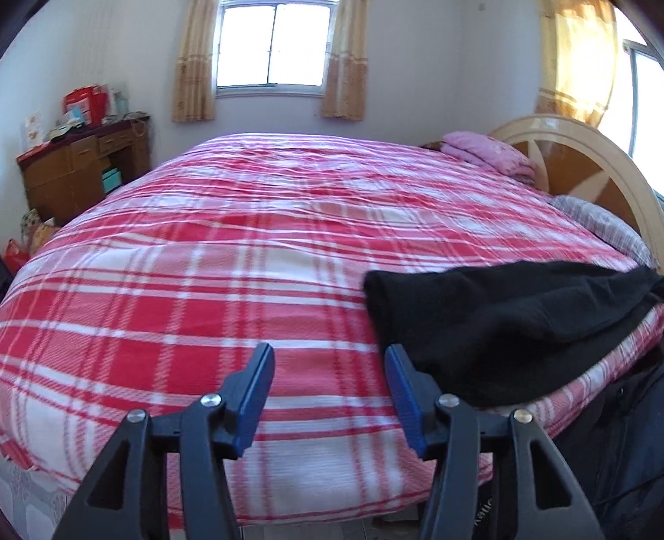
> depth from camera for the spot at (465, 307)
Answer in a sentence.
The spot at (465, 307) sits about 17.7 cm away.
> Let me check the distance from the red-and-white plaid cover at (205, 268) to the spot at (245, 97). Answer in a sentence.
I'd say 204.8 cm.
> If I drew a straight line from the spot at (268, 414) to the spot at (231, 108), how long would it be? Answer in a sentence.
I'd say 216.1 cm.
> What's the depth of the red-and-white plaid cover at (205, 268) in this frame? Tell me briefly.
Roughly 17.9 cm from the viewpoint.
> For the log: distance between the spot at (443, 399) and the spot at (345, 79)? Tell me briefly.
Best guess: 212.4 cm.
> closer to camera: the spot at (440, 185) or the spot at (443, 399)? Answer in a sentence.
The spot at (443, 399) is closer to the camera.
